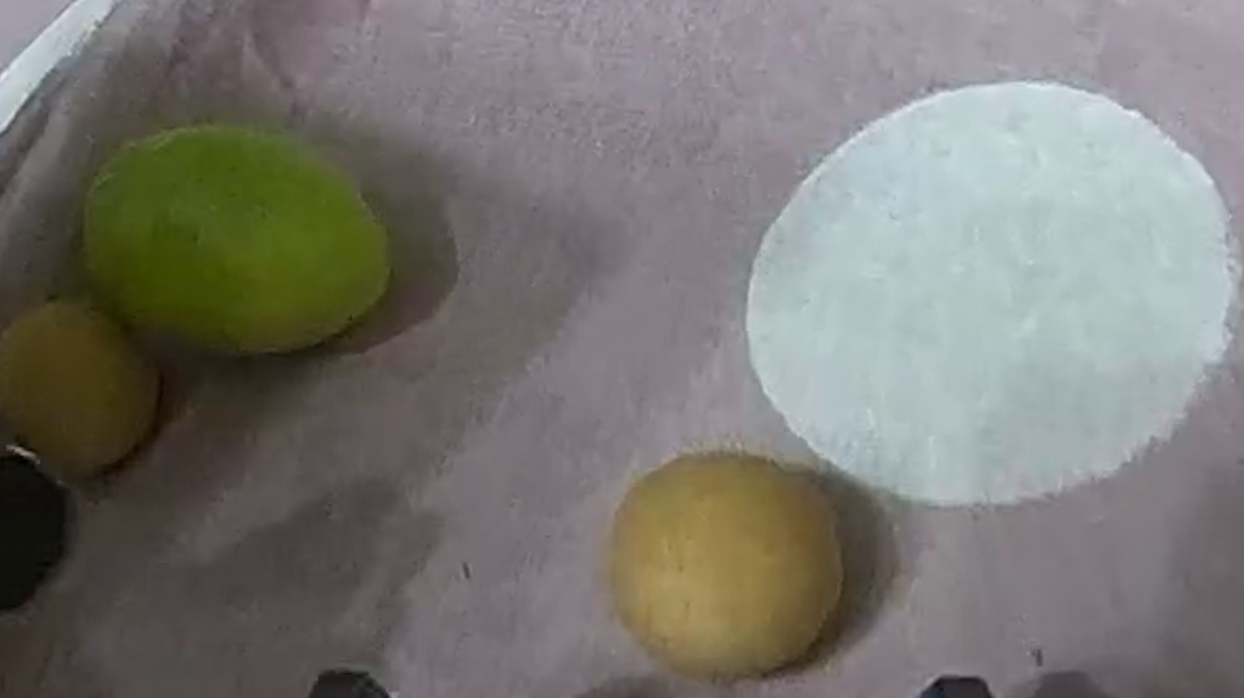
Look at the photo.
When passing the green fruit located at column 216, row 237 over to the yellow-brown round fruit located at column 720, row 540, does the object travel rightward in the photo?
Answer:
yes
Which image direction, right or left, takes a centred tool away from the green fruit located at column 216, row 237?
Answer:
right
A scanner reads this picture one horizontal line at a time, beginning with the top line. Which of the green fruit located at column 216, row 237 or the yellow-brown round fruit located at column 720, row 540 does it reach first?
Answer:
the green fruit
